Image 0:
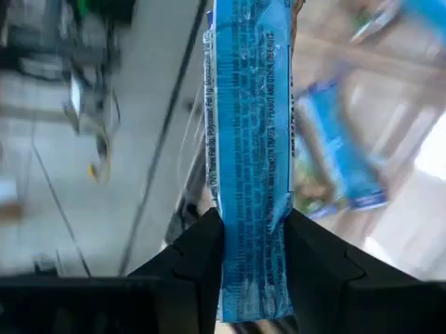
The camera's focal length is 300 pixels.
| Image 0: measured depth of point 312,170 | 0.3 m |
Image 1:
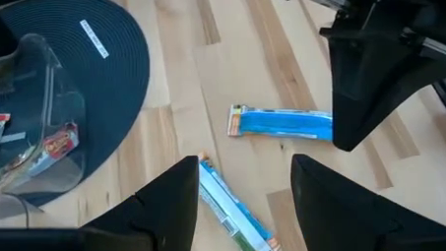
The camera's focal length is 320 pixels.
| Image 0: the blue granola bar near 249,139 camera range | 0.1 m |
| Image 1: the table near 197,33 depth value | 0.5 m |
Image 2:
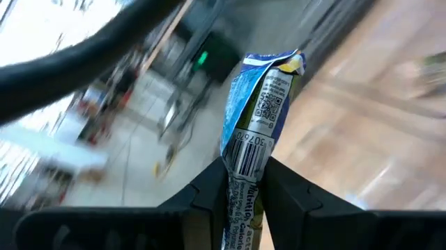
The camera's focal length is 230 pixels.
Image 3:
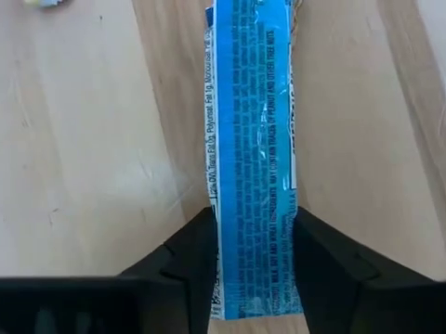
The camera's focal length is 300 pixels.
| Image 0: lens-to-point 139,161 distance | 2.6 m |
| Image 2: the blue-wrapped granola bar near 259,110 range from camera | 0.1 m |
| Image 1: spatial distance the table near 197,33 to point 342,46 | 0.3 m |
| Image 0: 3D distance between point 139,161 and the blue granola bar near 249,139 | 2.7 m |
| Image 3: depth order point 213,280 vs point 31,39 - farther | Point 31,39 |
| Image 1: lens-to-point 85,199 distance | 0.4 m |
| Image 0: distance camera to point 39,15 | 2.6 m |
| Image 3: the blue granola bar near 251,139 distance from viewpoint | 0.1 m |
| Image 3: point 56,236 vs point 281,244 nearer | Point 281,244 |
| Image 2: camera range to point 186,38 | 3.0 m |
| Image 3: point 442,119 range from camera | 0.1 m |
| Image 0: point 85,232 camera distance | 3.5 m |
